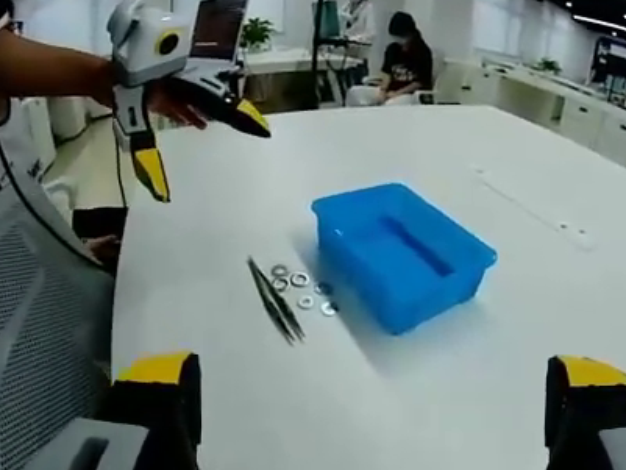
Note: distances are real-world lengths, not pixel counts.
I'm wondering how far the spot at (372,462) is from the spot at (273,72). Round it. -> about 2.75 metres
From the spot at (270,344), how far is the spot at (170,105)? Round it. -> about 0.27 metres
Figure out whether the spot at (273,72) or the spot at (514,245) is nearer the camera. -> the spot at (514,245)
If I'm looking through this camera, how far away is the spot at (339,452)? Round it. -> about 0.19 metres
